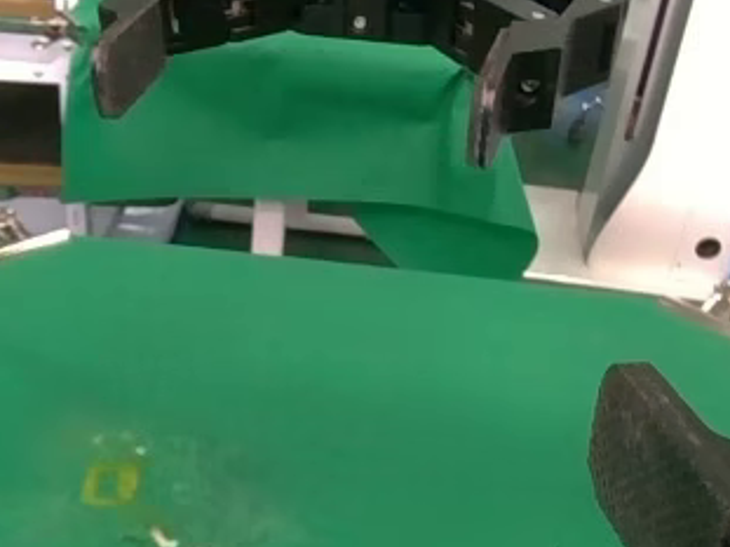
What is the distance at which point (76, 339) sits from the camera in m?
0.697

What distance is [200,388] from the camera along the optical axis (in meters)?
0.668

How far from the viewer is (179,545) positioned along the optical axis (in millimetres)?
544

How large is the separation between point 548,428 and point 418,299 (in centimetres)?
16.1

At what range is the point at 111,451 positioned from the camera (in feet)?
1.969

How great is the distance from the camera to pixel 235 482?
59.6 centimetres

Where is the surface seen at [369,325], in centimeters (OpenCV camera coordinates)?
(0.0, 3.9, 76.3)

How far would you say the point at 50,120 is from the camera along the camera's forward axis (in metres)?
2.120

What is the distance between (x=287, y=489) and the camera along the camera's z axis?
1.962 feet

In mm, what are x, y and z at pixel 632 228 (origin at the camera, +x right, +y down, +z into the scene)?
(505, -83, 2100)

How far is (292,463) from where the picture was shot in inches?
24.33

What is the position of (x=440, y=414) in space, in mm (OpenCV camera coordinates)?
(46, 93, 682)

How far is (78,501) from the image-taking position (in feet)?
1.843
